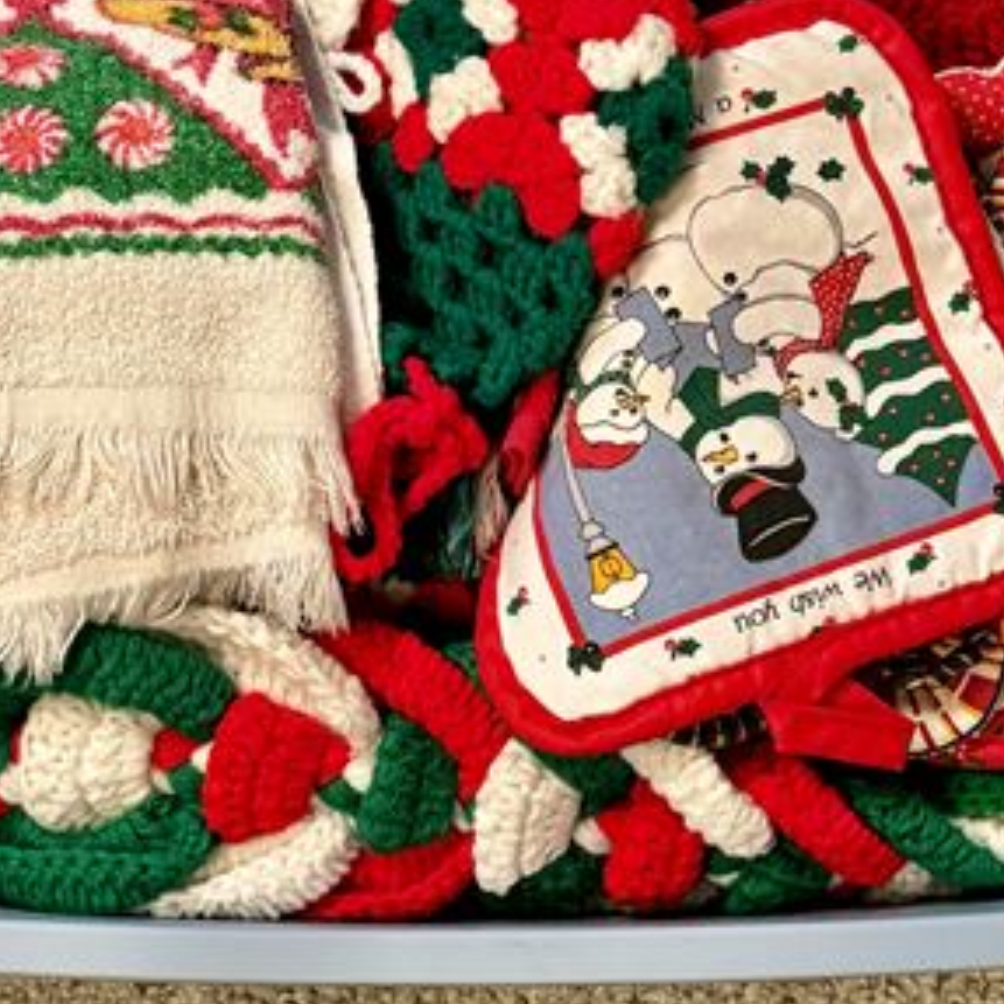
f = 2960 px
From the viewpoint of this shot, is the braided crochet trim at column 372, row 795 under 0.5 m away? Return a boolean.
false
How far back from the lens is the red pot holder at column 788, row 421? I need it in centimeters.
89.3 cm
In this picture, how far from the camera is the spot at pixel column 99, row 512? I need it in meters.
0.883 m
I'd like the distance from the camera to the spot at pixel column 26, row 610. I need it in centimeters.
88.4 cm
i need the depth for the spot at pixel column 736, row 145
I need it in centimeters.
90.1 cm
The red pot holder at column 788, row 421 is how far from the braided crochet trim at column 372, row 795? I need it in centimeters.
17.0 cm
